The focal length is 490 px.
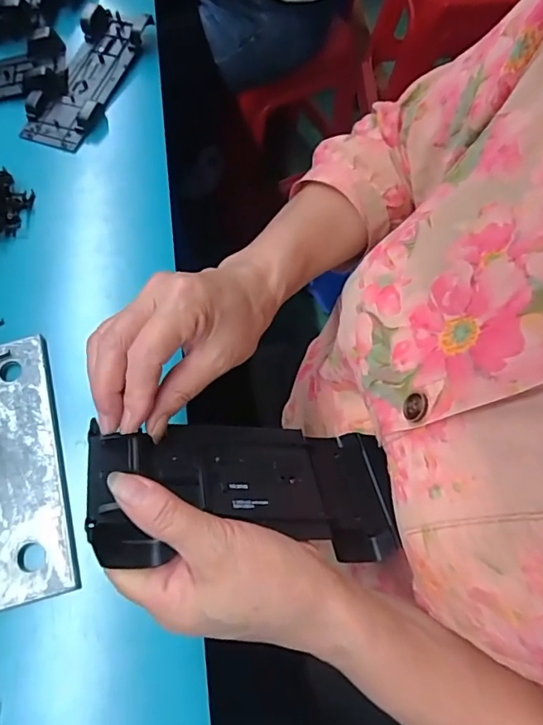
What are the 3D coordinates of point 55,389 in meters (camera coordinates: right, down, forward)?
(-0.175, 0.021, 0.370)

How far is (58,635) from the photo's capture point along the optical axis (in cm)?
30.7

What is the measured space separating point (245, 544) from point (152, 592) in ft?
0.167

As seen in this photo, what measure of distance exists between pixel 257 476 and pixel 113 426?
0.085 m

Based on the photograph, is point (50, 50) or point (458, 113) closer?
point (458, 113)

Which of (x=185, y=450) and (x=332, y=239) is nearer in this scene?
(x=185, y=450)

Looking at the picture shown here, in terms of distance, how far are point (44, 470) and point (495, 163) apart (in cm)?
33.4

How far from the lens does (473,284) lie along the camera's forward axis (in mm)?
248

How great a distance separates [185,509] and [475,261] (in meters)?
0.177

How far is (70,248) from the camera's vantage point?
427 mm

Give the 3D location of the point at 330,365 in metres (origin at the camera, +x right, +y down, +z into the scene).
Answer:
(0.036, 0.001, 0.360)

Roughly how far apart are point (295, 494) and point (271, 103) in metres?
0.913

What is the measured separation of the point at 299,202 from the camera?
358 mm

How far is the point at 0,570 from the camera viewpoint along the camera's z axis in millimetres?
313

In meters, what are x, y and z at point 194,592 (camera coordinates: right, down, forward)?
(-0.039, 0.105, 0.229)

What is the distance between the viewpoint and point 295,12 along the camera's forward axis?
811 millimetres

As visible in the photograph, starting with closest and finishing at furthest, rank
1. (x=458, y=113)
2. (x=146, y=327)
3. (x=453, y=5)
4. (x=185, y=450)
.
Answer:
(x=146, y=327)
(x=185, y=450)
(x=458, y=113)
(x=453, y=5)

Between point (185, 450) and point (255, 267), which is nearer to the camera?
point (185, 450)

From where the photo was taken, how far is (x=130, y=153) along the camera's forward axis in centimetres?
47.5

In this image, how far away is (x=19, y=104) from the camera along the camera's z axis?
48.7 centimetres

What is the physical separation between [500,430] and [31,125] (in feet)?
1.677

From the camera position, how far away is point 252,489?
0.276 meters

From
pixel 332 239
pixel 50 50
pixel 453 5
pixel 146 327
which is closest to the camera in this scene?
pixel 146 327
